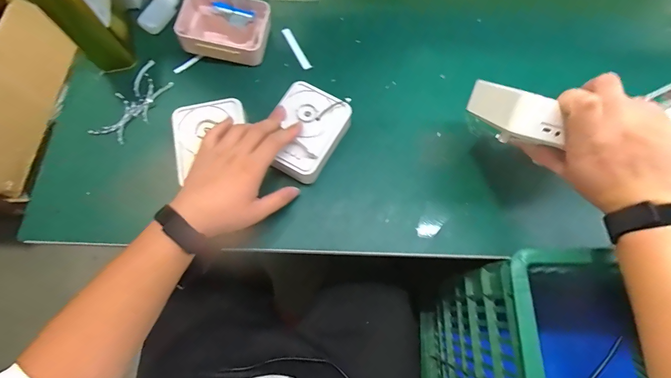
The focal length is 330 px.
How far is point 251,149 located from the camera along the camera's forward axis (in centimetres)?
40.7

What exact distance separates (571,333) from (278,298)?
61.8cm

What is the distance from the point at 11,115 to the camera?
3.110 feet

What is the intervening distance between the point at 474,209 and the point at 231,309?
428mm

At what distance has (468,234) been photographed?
0.471m

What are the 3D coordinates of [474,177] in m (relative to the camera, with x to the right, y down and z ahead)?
(0.207, -0.017, 0.490)

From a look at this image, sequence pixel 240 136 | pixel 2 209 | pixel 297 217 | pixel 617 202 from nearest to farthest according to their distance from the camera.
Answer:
pixel 617 202 < pixel 240 136 < pixel 297 217 < pixel 2 209

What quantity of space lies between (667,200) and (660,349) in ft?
0.423

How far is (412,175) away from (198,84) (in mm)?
374

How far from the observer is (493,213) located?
478 mm

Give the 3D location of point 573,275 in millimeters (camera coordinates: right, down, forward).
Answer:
(518, 189, 716)

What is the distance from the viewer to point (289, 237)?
453mm

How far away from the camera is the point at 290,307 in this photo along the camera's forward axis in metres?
0.586

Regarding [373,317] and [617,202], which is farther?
[373,317]

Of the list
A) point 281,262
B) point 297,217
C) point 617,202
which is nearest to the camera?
point 617,202

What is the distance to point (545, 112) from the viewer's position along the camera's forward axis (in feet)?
1.059

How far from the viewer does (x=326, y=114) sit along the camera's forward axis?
18.52 inches

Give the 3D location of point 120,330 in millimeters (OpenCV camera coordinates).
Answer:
(-232, 152, 354)

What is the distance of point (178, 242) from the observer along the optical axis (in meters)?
0.362

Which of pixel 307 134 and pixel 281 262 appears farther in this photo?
pixel 281 262

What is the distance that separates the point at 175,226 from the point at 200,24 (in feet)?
1.127

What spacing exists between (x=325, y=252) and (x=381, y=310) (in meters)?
0.238

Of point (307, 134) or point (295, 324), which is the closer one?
point (307, 134)
